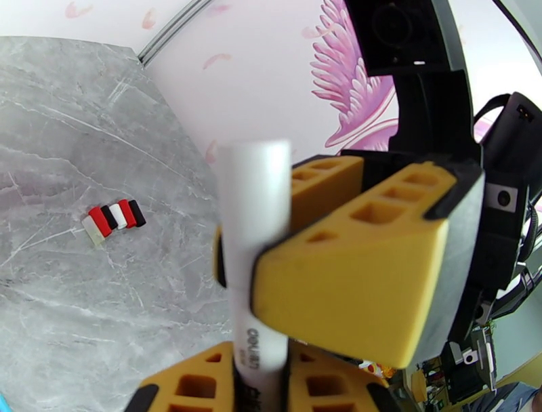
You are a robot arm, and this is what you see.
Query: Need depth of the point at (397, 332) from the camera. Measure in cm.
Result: 4.9
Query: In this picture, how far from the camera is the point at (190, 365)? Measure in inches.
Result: 2.8
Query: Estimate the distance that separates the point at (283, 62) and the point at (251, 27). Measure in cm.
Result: 12.5
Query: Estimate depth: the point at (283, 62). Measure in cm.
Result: 59.4
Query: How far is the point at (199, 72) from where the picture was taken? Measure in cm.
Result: 63.9
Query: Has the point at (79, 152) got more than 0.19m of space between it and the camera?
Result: yep
